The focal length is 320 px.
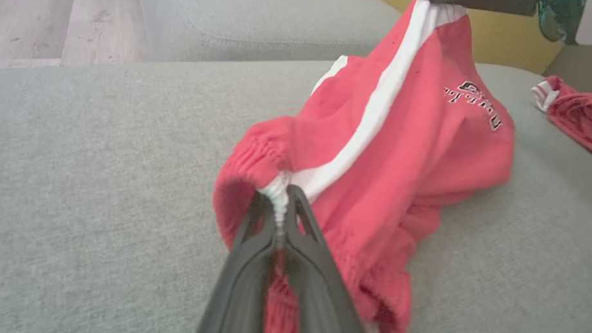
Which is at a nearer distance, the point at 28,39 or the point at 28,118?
the point at 28,118

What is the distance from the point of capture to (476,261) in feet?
0.613

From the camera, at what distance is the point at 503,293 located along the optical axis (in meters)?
0.177

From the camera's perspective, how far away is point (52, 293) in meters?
0.122

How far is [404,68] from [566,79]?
0.850 meters

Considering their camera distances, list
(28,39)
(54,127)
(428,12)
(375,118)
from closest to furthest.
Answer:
(375,118)
(54,127)
(428,12)
(28,39)

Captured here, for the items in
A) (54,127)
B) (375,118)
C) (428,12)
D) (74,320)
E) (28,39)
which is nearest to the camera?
(74,320)

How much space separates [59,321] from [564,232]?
30.3 centimetres

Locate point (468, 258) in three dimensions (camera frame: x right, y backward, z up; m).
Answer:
(0.100, -0.187, -0.054)

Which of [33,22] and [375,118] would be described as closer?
[375,118]

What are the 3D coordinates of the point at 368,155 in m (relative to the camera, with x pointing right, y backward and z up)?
(0.034, -0.152, 0.005)

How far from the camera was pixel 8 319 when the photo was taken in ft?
0.366

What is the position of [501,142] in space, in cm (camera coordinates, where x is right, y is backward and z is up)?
(14.6, -23.0, 1.7)

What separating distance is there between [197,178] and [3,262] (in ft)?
0.318

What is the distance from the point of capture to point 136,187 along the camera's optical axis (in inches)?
6.72

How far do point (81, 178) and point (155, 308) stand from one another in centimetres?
9.0

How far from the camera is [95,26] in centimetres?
110.9

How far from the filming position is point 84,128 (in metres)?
0.198

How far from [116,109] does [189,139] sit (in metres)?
0.066

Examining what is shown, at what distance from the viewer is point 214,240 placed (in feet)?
0.515

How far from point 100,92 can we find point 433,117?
0.241 metres

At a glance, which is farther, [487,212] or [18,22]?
[18,22]

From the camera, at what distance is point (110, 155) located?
0.604 ft
